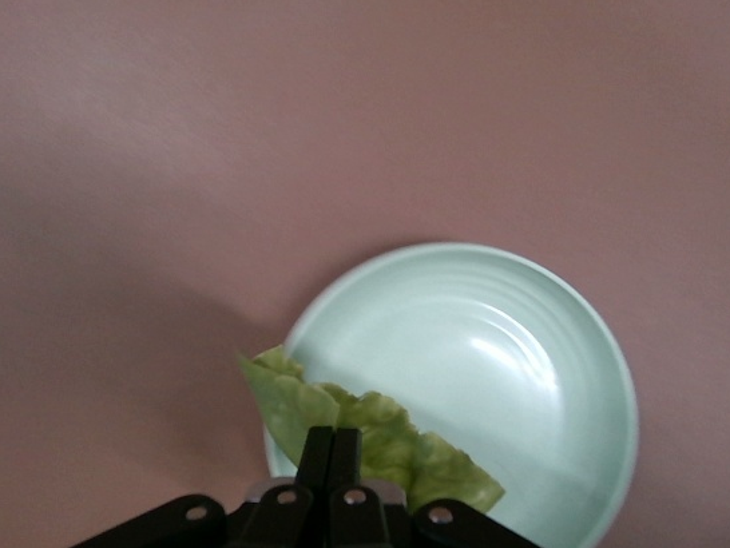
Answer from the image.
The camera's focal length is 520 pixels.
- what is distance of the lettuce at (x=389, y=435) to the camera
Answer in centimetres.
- 16.5cm
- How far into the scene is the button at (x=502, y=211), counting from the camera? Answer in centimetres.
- no button visible
